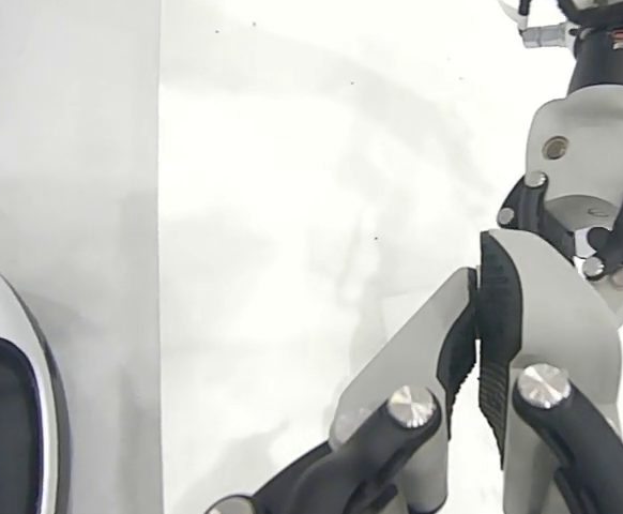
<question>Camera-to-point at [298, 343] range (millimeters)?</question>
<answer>349</answer>
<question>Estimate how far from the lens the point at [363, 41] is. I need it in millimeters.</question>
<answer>460</answer>
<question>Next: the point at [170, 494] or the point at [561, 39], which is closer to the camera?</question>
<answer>point at [561, 39]</answer>
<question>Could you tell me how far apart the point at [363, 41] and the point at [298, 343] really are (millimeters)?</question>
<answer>278</answer>
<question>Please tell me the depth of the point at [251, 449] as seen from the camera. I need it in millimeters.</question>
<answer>321</answer>
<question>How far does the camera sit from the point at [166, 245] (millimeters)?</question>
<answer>359</answer>
